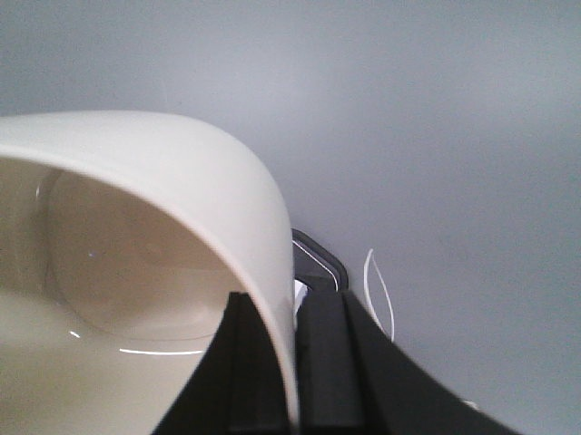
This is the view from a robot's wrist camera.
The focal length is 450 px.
Point to the white bin, then give the depth in centimeters.
137,208, 18 cm
